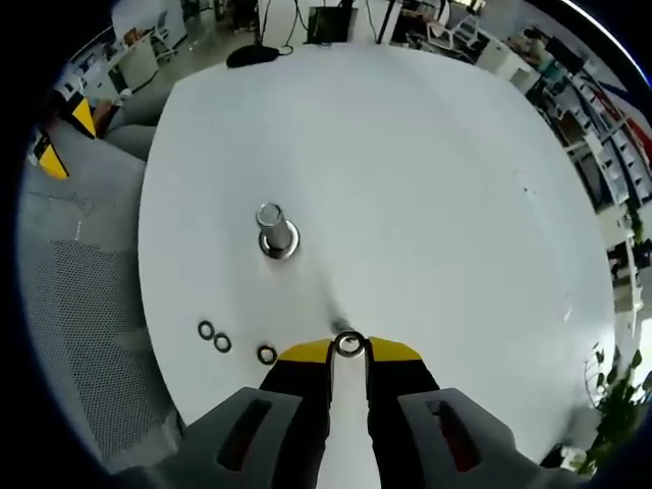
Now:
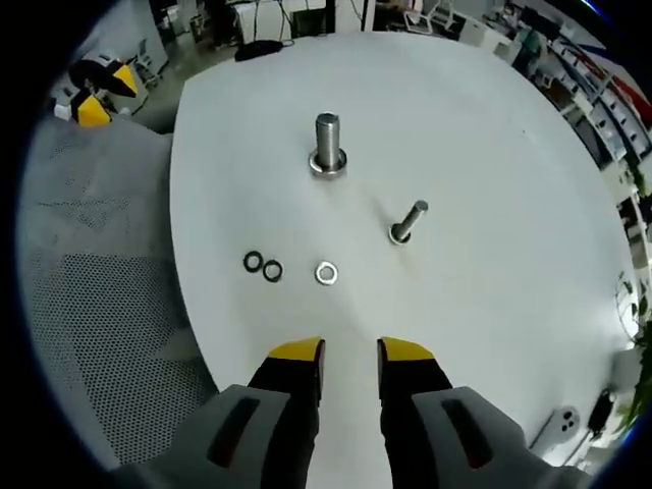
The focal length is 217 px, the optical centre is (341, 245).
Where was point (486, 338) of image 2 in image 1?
hidden
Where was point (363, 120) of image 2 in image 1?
[334, 176]
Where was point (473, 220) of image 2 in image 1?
[431, 312]
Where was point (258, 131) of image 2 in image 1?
[221, 178]
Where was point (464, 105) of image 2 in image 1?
[463, 154]
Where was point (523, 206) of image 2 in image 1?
[498, 289]
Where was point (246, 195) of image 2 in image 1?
[201, 258]
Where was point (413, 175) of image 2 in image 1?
[374, 258]
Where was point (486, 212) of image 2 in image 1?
[450, 302]
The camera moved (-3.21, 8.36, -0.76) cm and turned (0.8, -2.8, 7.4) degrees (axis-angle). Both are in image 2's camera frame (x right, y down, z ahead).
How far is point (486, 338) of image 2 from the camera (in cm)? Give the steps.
Same point in image 1: hidden, so can't triangulate
Depth by eye ≈ 16.0 cm
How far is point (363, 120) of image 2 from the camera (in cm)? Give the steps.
Same point in image 1: (334, 176)
Lens distortion: too large to triangulate
Depth by eye ≈ 23.4 cm
